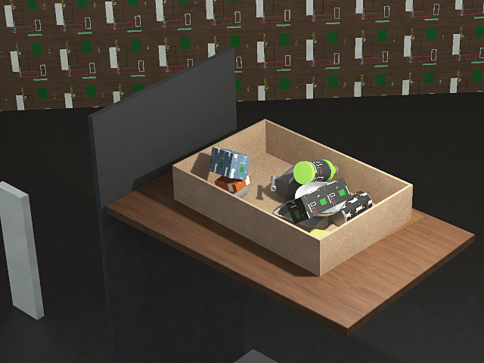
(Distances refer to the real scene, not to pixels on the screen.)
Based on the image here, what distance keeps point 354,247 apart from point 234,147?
0.604 meters

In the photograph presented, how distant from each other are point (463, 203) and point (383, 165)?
0.473m

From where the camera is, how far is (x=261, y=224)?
12.121 ft

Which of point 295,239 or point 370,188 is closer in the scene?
point 295,239

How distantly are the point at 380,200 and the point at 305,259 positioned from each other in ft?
1.301

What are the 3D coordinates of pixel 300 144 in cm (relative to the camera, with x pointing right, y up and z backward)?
(18.3, 11.7, -404.9)

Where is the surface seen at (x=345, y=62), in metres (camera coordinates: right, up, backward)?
(0.519, 0.594, -6.477)

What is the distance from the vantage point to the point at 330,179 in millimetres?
3890

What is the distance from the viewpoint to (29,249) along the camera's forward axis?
15.963ft

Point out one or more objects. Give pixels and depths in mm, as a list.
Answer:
- bottle (314, 171): 3803 mm
- can (352, 208): 3784 mm

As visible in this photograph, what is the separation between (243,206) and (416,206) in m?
2.093

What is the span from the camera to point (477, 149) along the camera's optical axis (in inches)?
239.58

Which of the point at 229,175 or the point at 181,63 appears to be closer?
the point at 229,175

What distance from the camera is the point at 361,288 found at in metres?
3.541

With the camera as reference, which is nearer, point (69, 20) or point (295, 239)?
point (295, 239)

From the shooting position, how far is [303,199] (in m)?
3.602

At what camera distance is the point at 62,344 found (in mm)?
4900

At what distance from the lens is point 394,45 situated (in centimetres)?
644.0
